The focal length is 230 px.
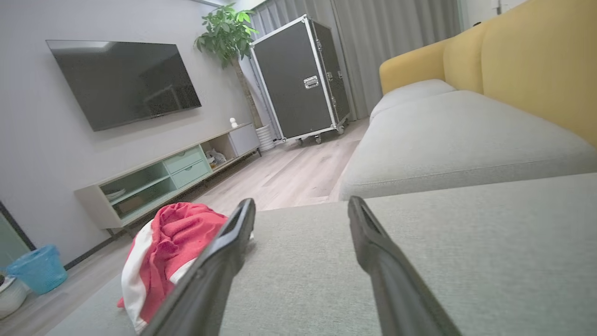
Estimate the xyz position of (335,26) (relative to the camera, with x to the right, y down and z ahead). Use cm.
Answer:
(48.7, -215.7, 306.1)

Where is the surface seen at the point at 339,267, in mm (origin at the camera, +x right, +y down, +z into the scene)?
(51, 100, 286)

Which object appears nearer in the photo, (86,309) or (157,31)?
(86,309)

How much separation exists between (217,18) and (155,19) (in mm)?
727

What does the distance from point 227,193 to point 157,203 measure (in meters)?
0.569

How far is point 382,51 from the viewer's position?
2.979m

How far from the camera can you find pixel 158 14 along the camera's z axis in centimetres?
245.6

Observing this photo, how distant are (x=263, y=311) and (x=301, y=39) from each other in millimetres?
2613

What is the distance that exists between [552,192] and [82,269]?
2318mm

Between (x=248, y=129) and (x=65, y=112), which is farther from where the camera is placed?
(x=248, y=129)

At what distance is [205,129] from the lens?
2.825 m

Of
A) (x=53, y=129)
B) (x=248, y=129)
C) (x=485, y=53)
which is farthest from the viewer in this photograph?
(x=248, y=129)

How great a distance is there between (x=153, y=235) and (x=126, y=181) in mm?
1996

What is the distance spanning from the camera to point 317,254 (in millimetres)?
321

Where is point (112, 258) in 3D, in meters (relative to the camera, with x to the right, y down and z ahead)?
(-1.291, 0.499, 1.562)

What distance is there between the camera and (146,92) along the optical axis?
219.9 cm

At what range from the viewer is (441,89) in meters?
1.513

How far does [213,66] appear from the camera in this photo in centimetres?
304.1

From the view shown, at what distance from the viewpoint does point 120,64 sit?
2020mm

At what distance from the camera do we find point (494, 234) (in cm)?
26.0

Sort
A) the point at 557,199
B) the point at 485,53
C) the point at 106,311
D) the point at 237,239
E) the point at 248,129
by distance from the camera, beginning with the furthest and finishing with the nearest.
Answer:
the point at 248,129
the point at 485,53
the point at 106,311
the point at 557,199
the point at 237,239

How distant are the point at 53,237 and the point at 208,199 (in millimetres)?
1103

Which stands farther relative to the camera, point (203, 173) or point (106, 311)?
point (203, 173)
